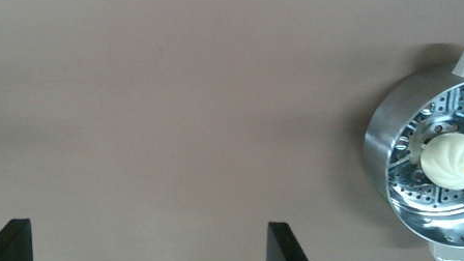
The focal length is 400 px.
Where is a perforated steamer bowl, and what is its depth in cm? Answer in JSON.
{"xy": [461, 98], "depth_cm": 54.8}
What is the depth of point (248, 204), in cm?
62.3
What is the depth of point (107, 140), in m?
0.60
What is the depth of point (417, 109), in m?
0.48
